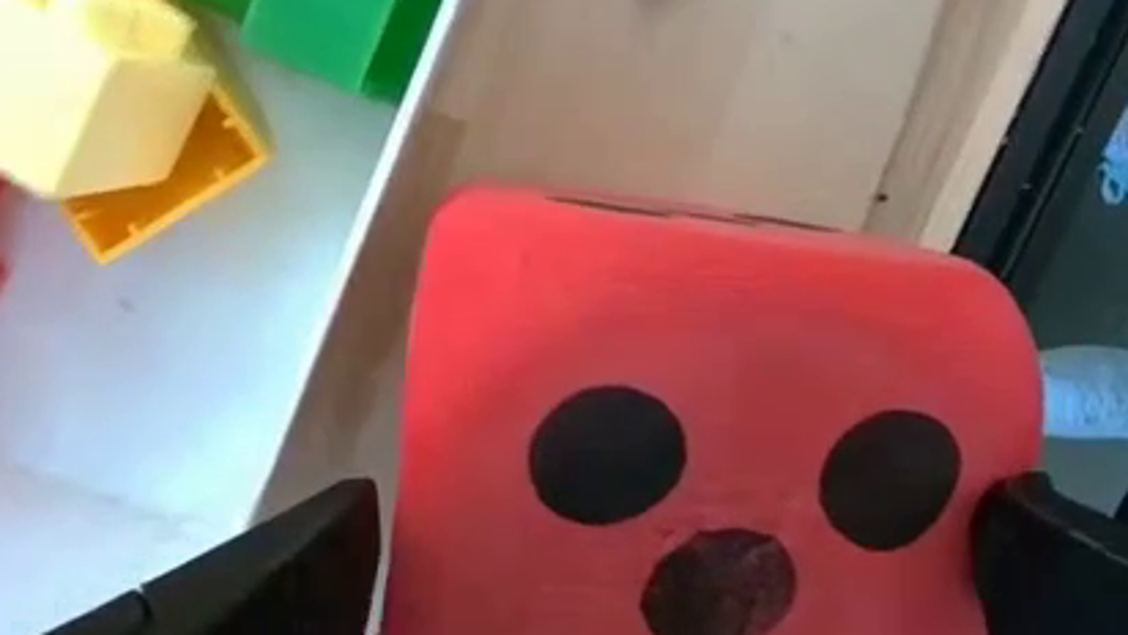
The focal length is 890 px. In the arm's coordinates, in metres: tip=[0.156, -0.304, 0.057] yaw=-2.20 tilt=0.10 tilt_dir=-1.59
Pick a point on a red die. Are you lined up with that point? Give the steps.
Red die: at (713, 513)
Where the gripper would land: (670, 509)
Gap right in the image ≈ 0.003 m
Gap up in the image ≈ 0.004 m
Image right, in the arm's axes = (cos(yaw), sin(yaw)) = (cos(-2.20), sin(-2.20)) = (-0.589, -0.808)
Image up, in the arm's axes = (-sin(yaw), cos(yaw)) = (0.808, -0.589)
Move = gap right * image right + gap up * image up = 0.003 * (-0.589, -0.808) + 0.004 * (0.808, -0.589) = (0.001, -0.005) m
Goal = tip + move = (0.156, -0.304) + (0.001, -0.005) = (0.157, -0.309) m
Distance to move = sqrt(0.001^2 + (-0.005)^2) = 0.005 m
Lined up (within 0.02 m)? 0.005 < 0.02, so yes
